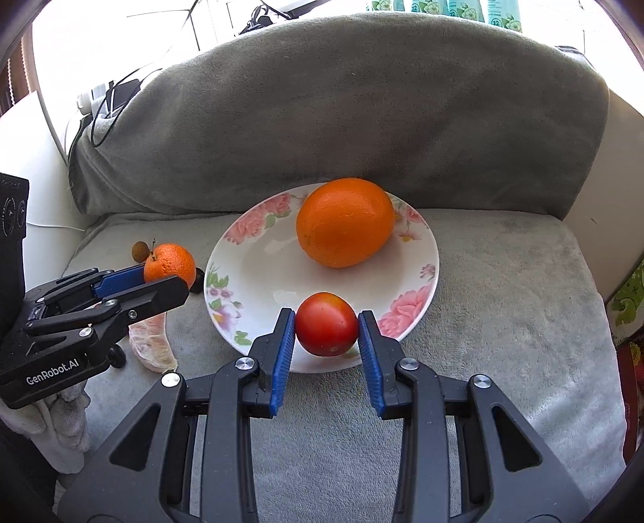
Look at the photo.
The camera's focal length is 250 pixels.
<question>Is point (117, 307) farther from the camera than point (320, 442)? (Y/N)</question>
<answer>N.</answer>
<question>Is point (324, 54) nearer to the point the photo was taken from than point (460, 251)? (Y/N)</question>
<answer>Y.</answer>
<question>What distance is point (311, 74) from the camera at?</question>
<answer>The photo places point (311, 74) at a depth of 6.2 in.</answer>
<question>Give me the depth of point (176, 365).</question>
<answer>Point (176, 365) sits 6.3 in from the camera.</answer>
<question>What's the camera's distance to point (372, 449)?</question>
<answer>From the lens, point (372, 449) is about 4.3 in away.</answer>
